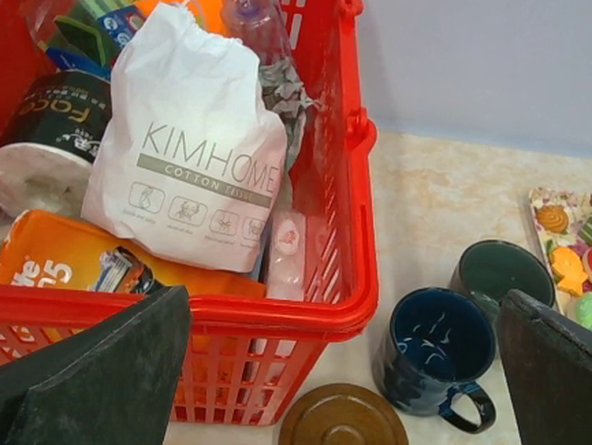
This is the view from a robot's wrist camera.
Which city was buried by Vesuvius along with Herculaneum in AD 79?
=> Pompeii was buried by the eruption of Vesuvius in AD 79.
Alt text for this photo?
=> A red basket packed with household items sits beside two dark mugs and a round brown object, with gripper fingers at the edges.
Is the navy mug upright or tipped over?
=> The navy mug is standing upright.
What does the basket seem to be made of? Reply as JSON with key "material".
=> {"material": "plastic"}
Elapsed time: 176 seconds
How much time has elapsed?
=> The elapsed time is 176 seconds.
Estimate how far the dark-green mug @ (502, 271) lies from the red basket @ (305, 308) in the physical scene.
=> 12.6 in
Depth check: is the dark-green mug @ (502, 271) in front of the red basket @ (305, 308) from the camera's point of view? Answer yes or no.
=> No
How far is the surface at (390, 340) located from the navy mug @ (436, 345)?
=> 3.7 in
